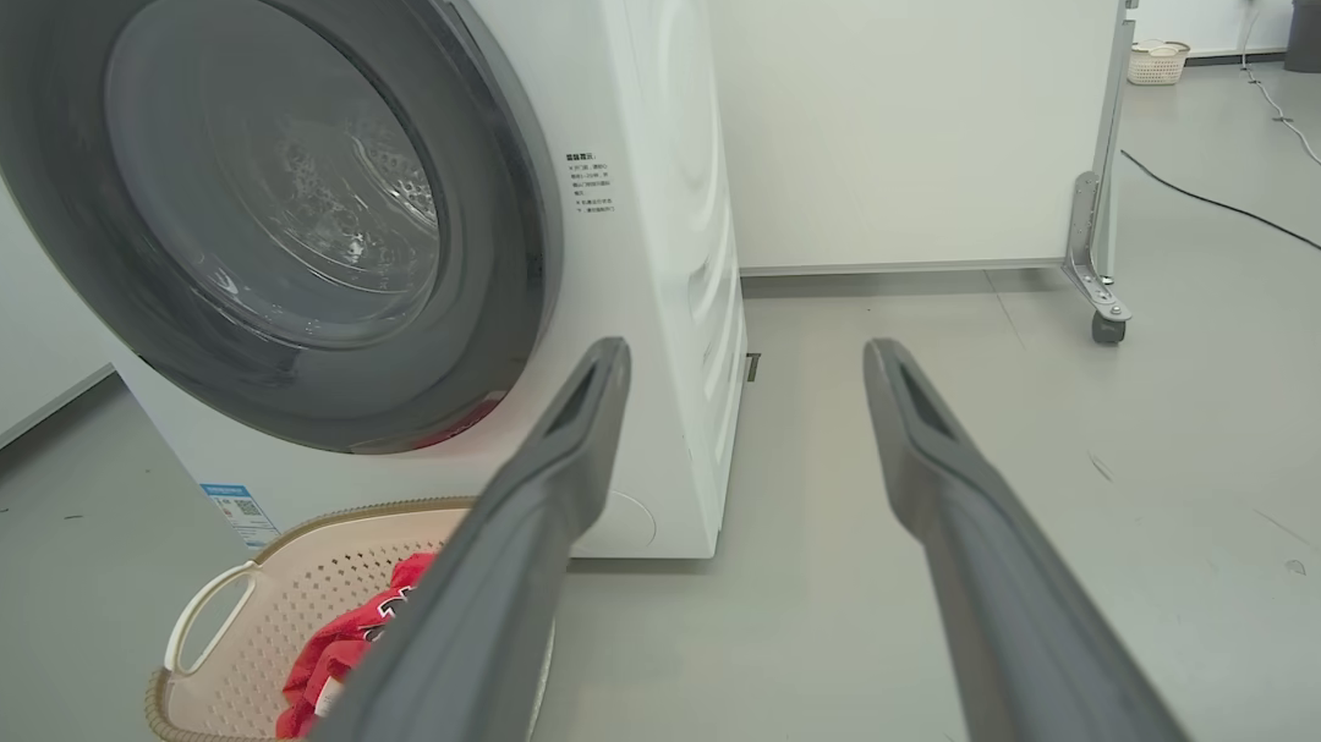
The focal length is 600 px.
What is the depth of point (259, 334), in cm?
51.7
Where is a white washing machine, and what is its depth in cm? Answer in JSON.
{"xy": [345, 95], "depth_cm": 43.8}
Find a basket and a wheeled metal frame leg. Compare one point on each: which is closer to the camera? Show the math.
Basket: pixel (323, 569), depth ~ 62.1 cm
Wheeled metal frame leg: pixel (1111, 315), depth ~ 94.0 cm
Depths: 62.1 < 94.0
Closer: basket
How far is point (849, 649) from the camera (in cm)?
58.7
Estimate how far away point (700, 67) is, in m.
0.721
